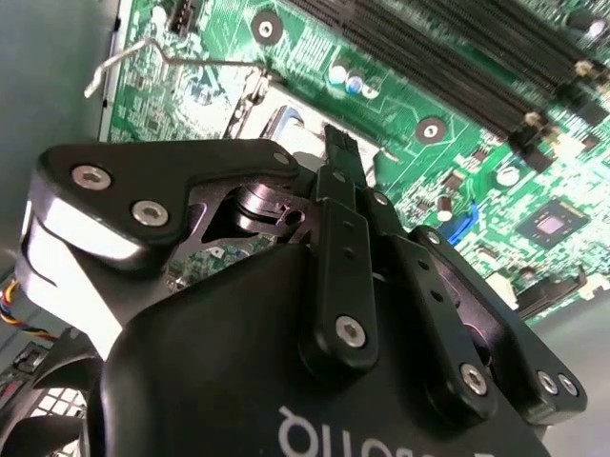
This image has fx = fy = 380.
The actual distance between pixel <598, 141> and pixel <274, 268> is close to 140 mm.
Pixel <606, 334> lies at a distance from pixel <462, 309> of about 145 mm.
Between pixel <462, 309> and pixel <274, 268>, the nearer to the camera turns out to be pixel <274, 268>.
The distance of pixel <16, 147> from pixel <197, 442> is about 140 mm.
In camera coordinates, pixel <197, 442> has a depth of 50 mm.
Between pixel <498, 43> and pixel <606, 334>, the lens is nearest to pixel <498, 43>.
